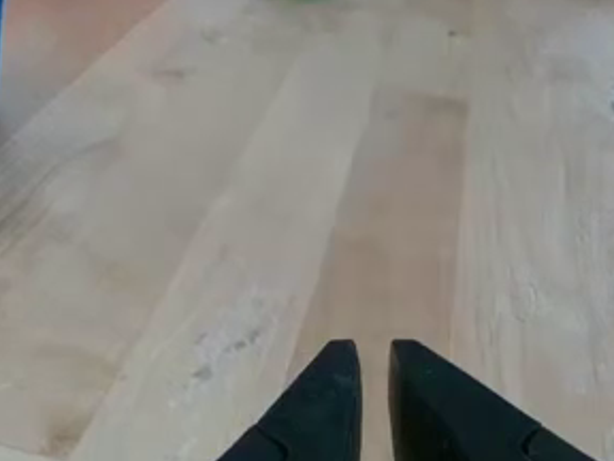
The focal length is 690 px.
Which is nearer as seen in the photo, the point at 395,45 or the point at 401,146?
the point at 401,146

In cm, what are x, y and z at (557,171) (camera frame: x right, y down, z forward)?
(11.3, -2.6, 31.3)

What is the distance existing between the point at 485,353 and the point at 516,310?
26 mm

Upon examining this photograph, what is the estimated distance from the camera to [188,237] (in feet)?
0.818

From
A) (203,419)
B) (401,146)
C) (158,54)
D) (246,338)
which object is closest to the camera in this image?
(203,419)

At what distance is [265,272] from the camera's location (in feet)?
0.784

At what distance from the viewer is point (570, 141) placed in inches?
13.24

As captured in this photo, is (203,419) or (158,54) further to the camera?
(158,54)

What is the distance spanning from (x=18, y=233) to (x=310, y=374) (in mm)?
181

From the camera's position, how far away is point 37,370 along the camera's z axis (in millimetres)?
195

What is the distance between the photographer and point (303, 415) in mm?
77

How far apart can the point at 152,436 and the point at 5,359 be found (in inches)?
2.00

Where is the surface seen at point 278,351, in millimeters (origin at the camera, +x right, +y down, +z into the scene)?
(-9, 37, 211)

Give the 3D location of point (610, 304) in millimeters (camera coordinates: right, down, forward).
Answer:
(108, 26, 245)

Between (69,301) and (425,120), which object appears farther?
(425,120)

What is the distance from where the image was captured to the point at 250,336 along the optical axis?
0.214 metres

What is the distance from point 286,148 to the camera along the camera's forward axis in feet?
1.001

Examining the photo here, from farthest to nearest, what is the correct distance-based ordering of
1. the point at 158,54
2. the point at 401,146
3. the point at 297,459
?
the point at 158,54
the point at 401,146
the point at 297,459

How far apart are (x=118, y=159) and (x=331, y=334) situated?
0.405ft

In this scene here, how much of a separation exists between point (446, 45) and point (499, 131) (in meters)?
0.098

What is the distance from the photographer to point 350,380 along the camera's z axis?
0.088 meters

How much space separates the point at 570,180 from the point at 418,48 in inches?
5.50

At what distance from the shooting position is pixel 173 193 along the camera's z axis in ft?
0.886
